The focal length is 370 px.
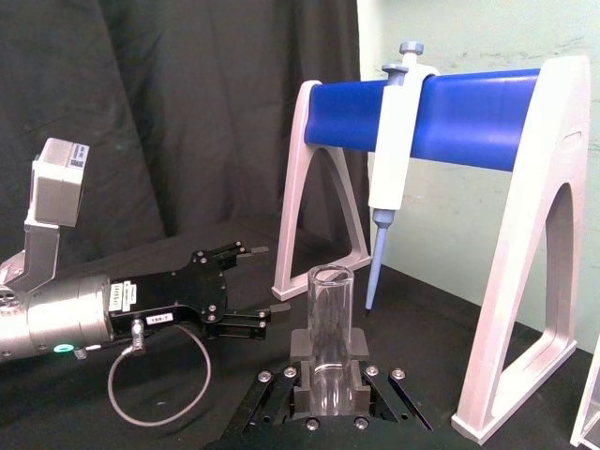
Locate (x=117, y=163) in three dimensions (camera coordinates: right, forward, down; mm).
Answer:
(-320, 646, -109)

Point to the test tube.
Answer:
(330,320)

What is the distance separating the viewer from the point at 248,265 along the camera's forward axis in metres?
0.61

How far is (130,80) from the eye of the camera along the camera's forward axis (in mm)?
632

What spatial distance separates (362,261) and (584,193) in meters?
0.34

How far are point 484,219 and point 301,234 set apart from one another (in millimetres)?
364

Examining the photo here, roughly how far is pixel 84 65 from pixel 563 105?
0.63 m

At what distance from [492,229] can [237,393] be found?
588 millimetres

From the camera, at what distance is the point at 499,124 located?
0.855ft

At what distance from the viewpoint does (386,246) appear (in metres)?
0.94

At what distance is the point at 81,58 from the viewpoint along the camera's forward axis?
56.8cm

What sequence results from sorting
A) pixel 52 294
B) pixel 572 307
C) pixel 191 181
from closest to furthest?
pixel 52 294, pixel 572 307, pixel 191 181

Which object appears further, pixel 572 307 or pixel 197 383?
pixel 197 383

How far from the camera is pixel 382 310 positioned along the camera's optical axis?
1.551 ft

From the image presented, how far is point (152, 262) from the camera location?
2.123 feet

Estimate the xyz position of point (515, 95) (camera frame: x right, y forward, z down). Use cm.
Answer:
(14.8, 25.1, -8.9)

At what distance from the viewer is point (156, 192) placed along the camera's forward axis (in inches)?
28.07

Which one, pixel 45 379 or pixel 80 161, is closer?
pixel 80 161
